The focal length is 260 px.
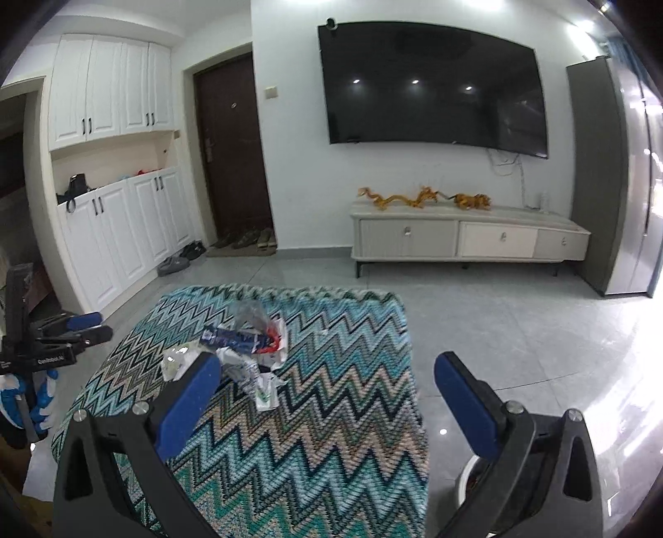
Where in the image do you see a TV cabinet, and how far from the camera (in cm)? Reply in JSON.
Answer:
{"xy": [468, 236], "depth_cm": 133.0}

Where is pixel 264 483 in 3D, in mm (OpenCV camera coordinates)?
(-69, 226, 205)

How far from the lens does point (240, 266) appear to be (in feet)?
6.331

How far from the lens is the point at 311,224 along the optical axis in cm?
177.3

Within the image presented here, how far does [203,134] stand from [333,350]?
2718 mm

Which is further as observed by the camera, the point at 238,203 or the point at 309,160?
the point at 238,203

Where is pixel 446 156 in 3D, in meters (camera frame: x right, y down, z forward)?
(0.757, -0.778, 1.361)

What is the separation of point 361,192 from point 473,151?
0.824m

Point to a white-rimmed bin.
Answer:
(464,480)

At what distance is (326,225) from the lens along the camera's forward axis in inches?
68.95

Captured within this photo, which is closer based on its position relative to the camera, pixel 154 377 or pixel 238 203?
pixel 154 377

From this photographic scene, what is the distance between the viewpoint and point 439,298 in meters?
1.285

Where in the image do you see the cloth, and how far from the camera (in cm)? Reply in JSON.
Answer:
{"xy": [332, 331], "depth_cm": 43.5}

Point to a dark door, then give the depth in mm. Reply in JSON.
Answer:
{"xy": [232, 153], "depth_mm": 2193}

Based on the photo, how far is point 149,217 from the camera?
1.788m

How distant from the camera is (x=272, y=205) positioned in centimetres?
175.9

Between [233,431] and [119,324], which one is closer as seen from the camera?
[233,431]

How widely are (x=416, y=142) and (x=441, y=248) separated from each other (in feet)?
2.231

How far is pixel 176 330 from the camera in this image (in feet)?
1.537

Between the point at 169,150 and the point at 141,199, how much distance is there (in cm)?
72.9

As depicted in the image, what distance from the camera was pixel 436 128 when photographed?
1255mm
